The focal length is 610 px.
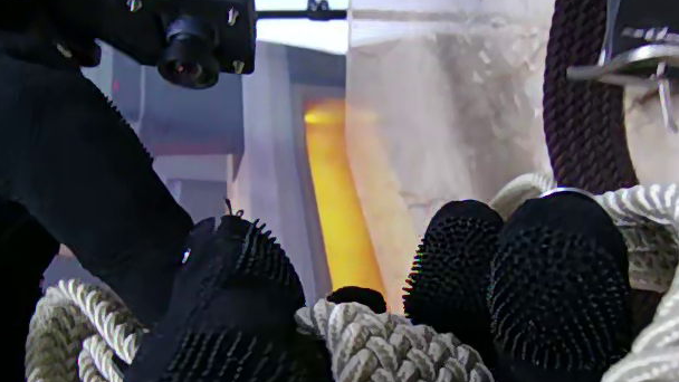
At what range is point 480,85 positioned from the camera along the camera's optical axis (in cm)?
37.7

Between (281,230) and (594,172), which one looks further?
(281,230)

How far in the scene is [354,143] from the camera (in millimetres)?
865

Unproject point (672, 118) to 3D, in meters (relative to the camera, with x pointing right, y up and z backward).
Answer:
(0.112, 0.024, -0.199)

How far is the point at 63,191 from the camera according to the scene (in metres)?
0.134

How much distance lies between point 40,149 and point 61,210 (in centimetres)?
1.4

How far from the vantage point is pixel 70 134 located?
5.44 inches

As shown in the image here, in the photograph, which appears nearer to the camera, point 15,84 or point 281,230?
point 15,84

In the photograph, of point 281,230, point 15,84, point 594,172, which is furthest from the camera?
point 281,230

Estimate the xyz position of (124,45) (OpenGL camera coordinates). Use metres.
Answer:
(-0.067, 0.045, -0.211)

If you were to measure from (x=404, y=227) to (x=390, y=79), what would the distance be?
0.478ft

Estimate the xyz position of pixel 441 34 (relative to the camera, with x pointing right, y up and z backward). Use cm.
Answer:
(7.5, 11.0, -45.1)

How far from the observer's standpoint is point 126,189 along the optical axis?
0.136 m

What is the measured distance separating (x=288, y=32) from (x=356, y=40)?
25.3 centimetres

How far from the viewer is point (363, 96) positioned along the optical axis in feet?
2.515

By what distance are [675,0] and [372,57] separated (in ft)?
1.786

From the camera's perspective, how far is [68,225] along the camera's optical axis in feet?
0.438

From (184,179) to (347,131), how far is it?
23.5 centimetres

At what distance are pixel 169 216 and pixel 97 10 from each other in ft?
0.305

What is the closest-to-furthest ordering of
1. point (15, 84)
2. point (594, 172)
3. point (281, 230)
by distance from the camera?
point (15, 84) < point (594, 172) < point (281, 230)

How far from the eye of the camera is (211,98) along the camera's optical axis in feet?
3.201

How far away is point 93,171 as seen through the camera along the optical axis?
0.136 m
